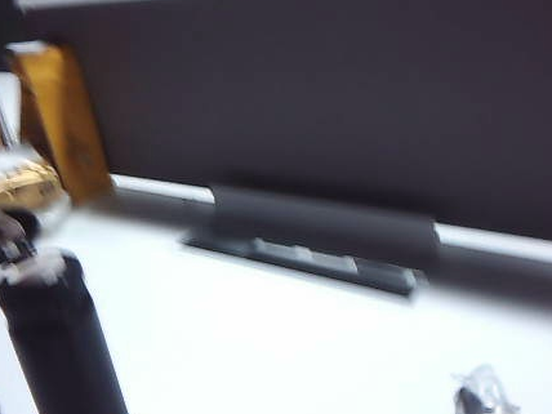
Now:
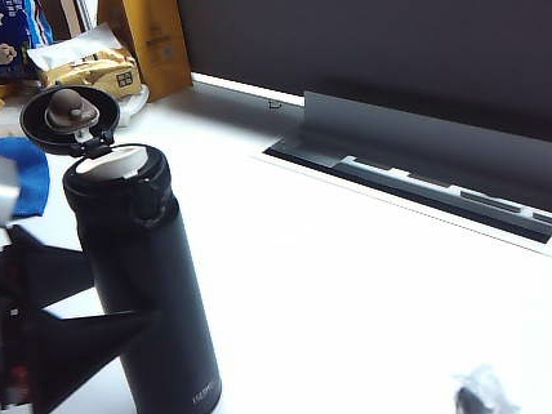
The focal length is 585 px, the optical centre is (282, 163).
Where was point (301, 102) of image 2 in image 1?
[209, 194]
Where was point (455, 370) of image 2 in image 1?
[339, 413]
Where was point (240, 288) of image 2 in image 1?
[159, 368]
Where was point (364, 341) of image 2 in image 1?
[266, 399]
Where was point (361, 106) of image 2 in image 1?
[260, 195]
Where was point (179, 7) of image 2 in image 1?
[95, 118]
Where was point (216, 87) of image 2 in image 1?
[133, 187]
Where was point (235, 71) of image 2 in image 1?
[150, 171]
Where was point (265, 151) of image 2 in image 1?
[181, 242]
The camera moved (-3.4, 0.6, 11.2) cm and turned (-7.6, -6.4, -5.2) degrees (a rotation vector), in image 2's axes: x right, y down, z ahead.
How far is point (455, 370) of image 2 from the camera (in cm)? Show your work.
In image 1: (339, 413)
Lens distortion: small
Corrected for the turn = (339, 413) rotated by (7.6, 6.4, 5.2) degrees = (383, 335)
Shift in x = 383 - 455 = -72 px
Pixels from centre = 383 - 282 = 101 px
Depth = (focal length * move right - pixels from centre * move ahead) / shift = (585 * (-3.4) - 101 * 11.2) / (-72) = (-1989 - 1131.2) / (-72) = -3120.2 / (-72) = 43.3 cm
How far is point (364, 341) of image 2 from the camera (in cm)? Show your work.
In image 1: (266, 399)
Lens distortion: small
Corrected for the turn = (266, 399) rotated by (7.6, 6.4, 5.2) degrees = (314, 314)
Shift in x = 314 - 364 = -50 px
Pixels from centre = 314 - 282 = 32 px
Depth = (focal length * move right - pixels from centre * move ahead) / shift = (585 * (-3.4) - 32 * 11.2) / (-50) = (-1989 - 358.4) / (-50) = -2347.4 / (-50) = 46.9 cm
